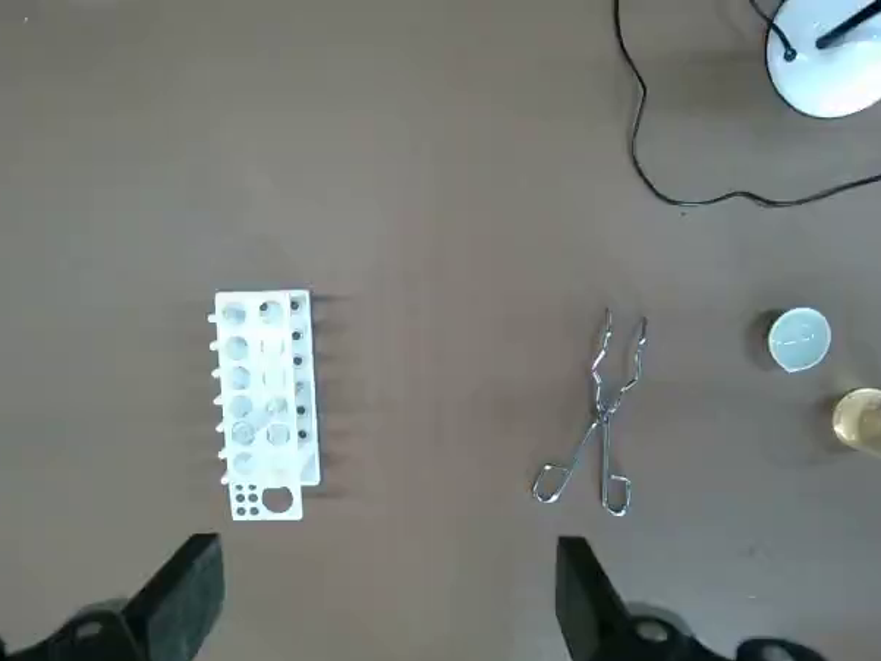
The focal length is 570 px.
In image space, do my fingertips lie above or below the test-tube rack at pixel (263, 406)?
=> Below.
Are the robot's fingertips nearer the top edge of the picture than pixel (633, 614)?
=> Yes.
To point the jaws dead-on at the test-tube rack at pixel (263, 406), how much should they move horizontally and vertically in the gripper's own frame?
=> 15.1 cm left and 4.3 cm down.
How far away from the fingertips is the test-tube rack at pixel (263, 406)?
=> 41.4 cm.
